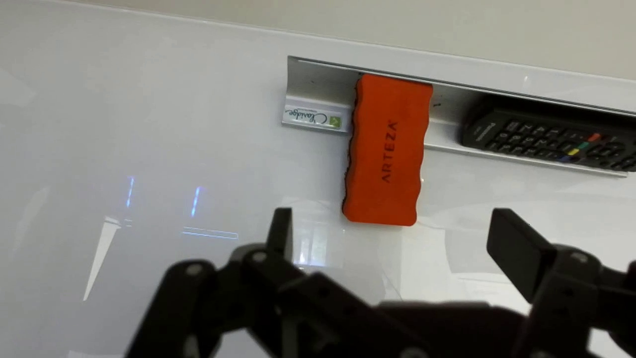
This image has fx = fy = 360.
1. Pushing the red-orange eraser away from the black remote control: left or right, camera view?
Left.
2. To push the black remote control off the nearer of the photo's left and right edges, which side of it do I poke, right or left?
Left.
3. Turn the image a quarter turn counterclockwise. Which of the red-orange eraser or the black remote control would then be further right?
The red-orange eraser.
